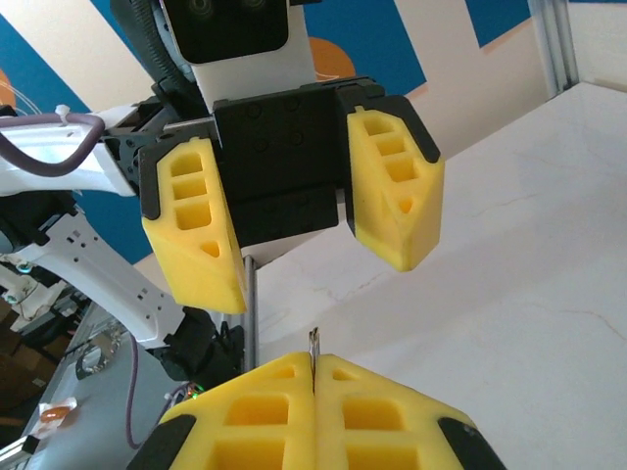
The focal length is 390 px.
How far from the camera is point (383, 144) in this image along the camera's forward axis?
0.138 meters

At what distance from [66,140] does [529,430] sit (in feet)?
1.533

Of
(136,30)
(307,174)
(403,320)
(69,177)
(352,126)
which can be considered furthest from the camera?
(403,320)

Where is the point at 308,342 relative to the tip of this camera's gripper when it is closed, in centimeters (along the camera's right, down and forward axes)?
(-0.7, 12.7, 48.1)

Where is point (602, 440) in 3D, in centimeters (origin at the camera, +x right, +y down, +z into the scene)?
(24.1, 17.0, 31.6)

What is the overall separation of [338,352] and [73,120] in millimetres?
408

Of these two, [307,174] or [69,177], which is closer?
[307,174]

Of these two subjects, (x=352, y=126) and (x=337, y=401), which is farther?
(x=352, y=126)

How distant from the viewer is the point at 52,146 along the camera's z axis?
0.301 m

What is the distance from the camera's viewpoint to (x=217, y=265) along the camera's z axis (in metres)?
0.106

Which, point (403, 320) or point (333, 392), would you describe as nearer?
point (333, 392)

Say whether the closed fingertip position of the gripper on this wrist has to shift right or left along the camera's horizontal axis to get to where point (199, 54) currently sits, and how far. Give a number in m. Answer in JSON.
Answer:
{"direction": "left", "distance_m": 0.044}

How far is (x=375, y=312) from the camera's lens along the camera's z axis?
21.53 inches

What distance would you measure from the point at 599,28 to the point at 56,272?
856mm

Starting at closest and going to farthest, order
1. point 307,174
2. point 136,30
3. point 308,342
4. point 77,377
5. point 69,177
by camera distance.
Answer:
point 307,174, point 136,30, point 69,177, point 308,342, point 77,377

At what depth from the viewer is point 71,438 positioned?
0.713m

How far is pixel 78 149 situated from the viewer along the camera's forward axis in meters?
0.264

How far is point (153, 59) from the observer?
0.221 m

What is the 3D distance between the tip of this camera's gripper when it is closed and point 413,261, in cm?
4.6

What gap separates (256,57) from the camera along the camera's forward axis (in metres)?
0.150

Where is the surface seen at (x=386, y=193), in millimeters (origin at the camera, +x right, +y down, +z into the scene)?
(24, -13, 124)

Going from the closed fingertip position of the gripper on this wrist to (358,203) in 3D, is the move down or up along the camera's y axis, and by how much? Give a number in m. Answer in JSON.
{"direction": "up", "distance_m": 0.047}

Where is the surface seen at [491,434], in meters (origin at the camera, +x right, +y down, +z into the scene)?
(0.170, 0.189, 0.361)

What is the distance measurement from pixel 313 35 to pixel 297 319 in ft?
1.562

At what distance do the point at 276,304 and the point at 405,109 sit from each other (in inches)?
22.45

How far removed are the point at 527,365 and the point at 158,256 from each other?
40.1 cm

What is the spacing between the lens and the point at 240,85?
15.9 cm
